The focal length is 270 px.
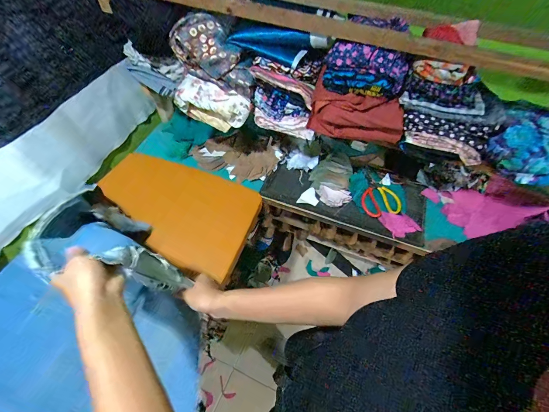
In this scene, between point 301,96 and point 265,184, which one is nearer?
point 301,96

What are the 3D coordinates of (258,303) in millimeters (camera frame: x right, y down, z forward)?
(-26, 156, 434)

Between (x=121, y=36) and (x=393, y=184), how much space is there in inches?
37.95

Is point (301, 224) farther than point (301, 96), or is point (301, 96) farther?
point (301, 224)

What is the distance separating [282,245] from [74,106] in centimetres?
102.5

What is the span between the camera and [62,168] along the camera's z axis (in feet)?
2.84

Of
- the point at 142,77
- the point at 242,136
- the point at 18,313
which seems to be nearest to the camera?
the point at 18,313

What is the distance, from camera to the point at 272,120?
0.74m

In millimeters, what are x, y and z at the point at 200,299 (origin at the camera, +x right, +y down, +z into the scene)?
(-124, 158, 458)

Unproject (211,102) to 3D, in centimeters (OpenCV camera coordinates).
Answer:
(-16.6, -27.3, 71.8)

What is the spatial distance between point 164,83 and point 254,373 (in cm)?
116.5

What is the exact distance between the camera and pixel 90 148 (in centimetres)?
91.7

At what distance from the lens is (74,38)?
741 millimetres

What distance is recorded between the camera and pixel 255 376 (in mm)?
1148

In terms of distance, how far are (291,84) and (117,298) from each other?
589mm

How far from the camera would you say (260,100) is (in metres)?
0.73

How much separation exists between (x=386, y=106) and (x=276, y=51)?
0.29 metres

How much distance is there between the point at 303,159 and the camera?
955 mm

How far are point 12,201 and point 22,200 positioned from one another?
0.076ft

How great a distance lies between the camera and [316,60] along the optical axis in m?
0.66

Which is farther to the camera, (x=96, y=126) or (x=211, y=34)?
(x=96, y=126)

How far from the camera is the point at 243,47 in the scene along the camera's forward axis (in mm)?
675

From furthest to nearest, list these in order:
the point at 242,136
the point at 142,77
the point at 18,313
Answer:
the point at 242,136
the point at 142,77
the point at 18,313
